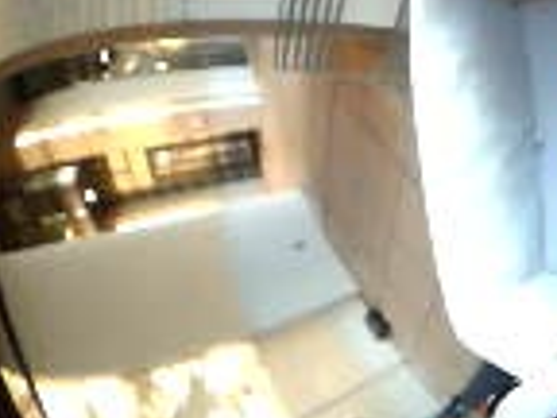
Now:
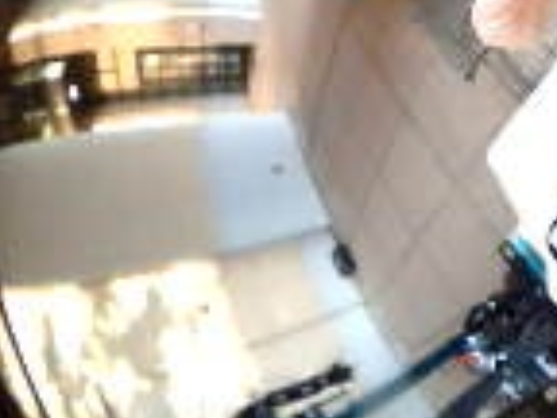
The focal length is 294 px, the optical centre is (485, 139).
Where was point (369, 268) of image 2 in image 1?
[402, 329]
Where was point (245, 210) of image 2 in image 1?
[274, 290]
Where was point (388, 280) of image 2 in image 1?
[421, 338]
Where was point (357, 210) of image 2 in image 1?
[381, 274]
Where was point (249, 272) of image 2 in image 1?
[286, 349]
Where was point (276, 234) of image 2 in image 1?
[307, 308]
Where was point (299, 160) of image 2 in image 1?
[319, 234]
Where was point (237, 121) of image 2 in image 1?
[254, 205]
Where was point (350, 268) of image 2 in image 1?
[385, 331]
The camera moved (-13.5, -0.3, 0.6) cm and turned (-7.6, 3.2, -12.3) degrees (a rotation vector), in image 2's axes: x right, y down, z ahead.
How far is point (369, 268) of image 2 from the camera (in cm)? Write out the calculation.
In image 1: (402, 329)
Lens distortion: too large to triangulate
Depth by eye ≈ 250.0 cm
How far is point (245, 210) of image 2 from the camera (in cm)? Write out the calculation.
In image 1: (274, 290)
Lens distortion: too large to triangulate
Depth by eye ≈ 259.1 cm
